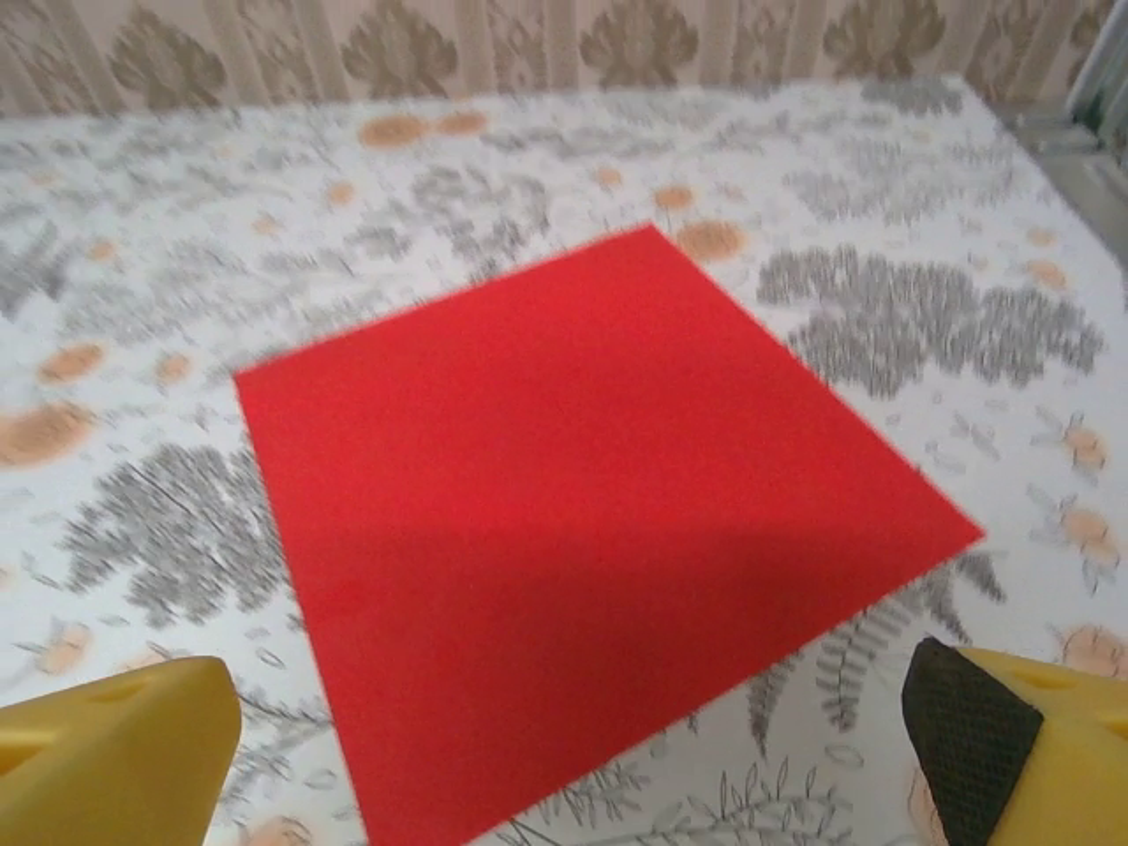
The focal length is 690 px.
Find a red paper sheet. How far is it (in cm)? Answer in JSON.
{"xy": [570, 501], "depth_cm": 22.7}
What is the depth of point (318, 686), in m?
0.190
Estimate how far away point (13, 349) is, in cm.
28.8
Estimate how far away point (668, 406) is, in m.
0.251
